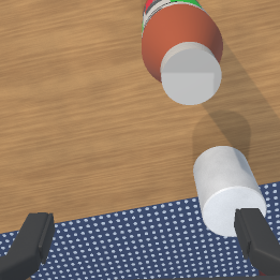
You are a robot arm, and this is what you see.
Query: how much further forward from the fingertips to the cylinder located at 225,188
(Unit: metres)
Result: 0.142 m
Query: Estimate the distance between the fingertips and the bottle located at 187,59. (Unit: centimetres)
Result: 7.7 cm
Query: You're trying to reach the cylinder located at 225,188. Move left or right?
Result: right
